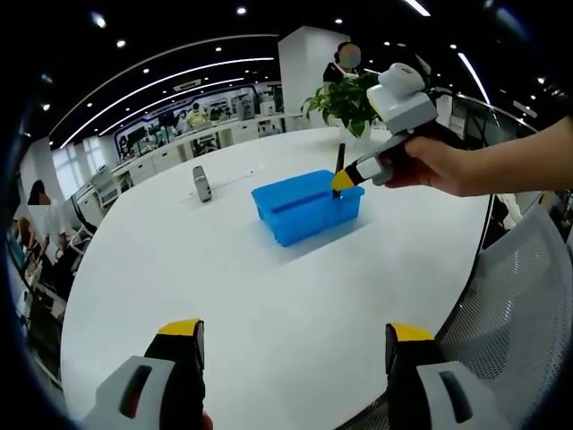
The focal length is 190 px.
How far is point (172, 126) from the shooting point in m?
3.27

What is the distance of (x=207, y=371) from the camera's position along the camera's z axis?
0.473ft

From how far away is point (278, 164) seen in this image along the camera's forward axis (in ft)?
1.91

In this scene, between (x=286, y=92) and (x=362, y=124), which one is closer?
(x=362, y=124)

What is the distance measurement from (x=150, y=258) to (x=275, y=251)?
0.836 feet

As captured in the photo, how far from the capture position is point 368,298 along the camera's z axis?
0.20 metres

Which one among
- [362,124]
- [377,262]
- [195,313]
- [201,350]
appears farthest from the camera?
[362,124]

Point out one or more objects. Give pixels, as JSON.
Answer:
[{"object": "grey mesh chair", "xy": [529, 296]}]

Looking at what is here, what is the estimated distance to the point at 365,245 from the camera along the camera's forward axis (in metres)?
0.27

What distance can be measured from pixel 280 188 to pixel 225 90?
5.08m

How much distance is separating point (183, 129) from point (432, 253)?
5.00m

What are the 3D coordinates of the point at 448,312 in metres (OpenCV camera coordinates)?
(0.191, 0.103, 0.165)

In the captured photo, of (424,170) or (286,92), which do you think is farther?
(286,92)

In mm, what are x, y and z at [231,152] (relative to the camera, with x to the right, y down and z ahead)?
(-310, -371, 807)

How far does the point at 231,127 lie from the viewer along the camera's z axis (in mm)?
2097

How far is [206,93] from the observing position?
3385 mm

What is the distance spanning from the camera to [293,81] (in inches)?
92.04

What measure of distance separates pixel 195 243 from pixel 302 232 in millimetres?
197
